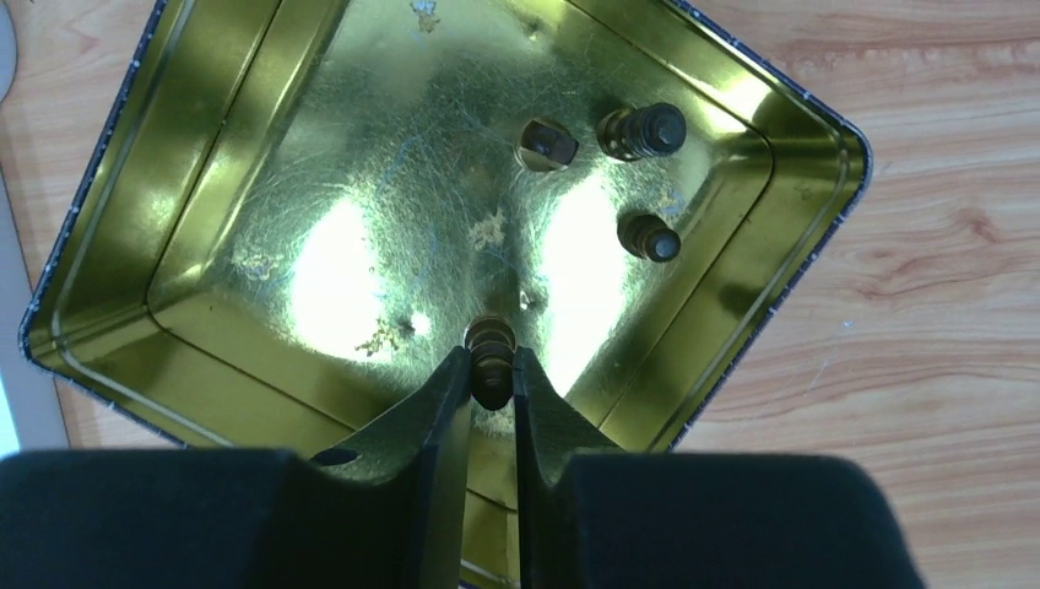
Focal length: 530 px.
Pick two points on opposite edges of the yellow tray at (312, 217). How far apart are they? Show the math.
Physical size: about 19.5 cm
Edge pixels: (66, 227), (834, 227)
Size in pixels = 834 - 66 = 768 px
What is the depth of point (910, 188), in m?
0.189
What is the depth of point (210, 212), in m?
0.179
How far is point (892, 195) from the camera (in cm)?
19.0
